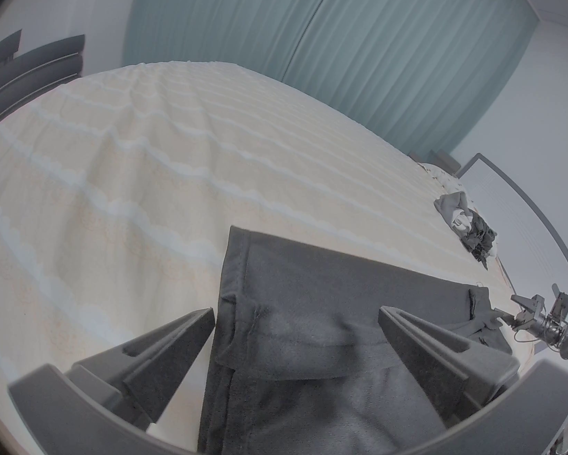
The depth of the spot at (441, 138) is 121.5cm.
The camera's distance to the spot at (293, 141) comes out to 31.7cm.
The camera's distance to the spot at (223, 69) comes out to 61.0cm.
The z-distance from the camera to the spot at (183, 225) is 12.9cm.
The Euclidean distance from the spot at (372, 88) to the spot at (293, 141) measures 136.3cm.
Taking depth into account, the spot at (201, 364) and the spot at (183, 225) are 9.6cm apart.
